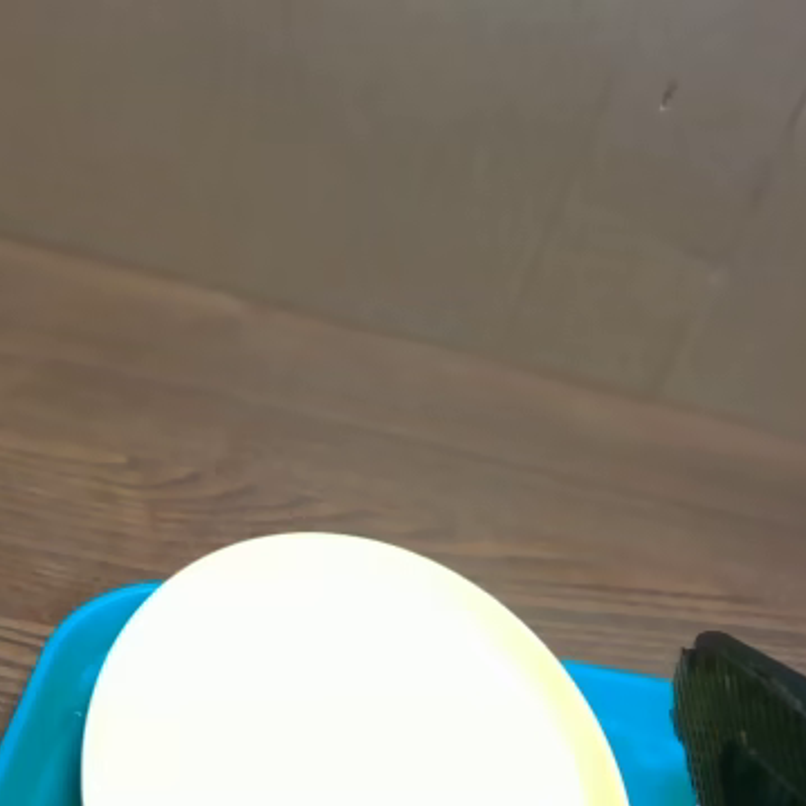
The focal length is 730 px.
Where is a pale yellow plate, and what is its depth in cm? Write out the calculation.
Pixel: (326, 676)
Edge pixels: (102, 671), (562, 671)
Size in the image = 562 - 102 = 460 px
True size ≈ 17.6 cm
Depth = focal length · true size / size in the image = 730 · 17.6 / 460 = 27.9 cm
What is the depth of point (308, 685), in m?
0.285
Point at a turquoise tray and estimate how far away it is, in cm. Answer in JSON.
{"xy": [625, 706], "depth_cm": 32.1}
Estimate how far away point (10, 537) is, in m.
0.324
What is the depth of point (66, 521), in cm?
34.1
